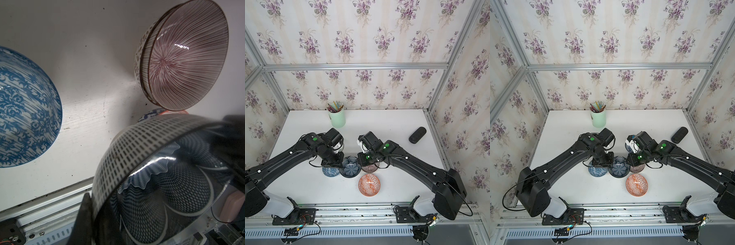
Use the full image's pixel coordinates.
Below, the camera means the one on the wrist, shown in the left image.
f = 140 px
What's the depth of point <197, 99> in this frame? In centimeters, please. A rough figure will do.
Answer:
21 cm, roughly.
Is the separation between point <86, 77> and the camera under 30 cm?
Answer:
yes
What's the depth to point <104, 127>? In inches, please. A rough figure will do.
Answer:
It's 10 in away.
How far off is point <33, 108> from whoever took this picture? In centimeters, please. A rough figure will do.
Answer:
I'd estimate 17 cm.
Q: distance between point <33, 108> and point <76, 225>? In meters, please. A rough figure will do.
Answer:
~0.15 m
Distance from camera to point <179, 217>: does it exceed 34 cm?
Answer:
no
